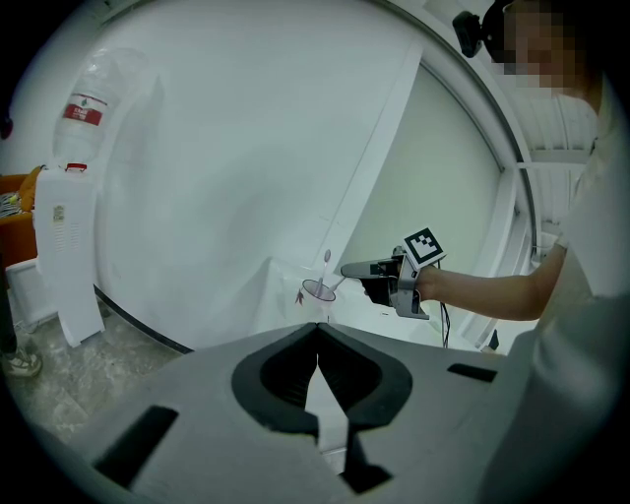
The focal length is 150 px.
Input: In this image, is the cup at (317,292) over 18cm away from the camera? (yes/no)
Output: Yes.
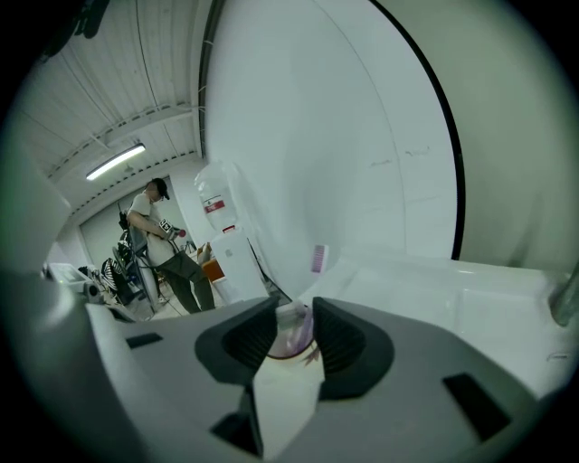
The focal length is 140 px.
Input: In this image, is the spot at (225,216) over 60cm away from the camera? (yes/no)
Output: Yes.
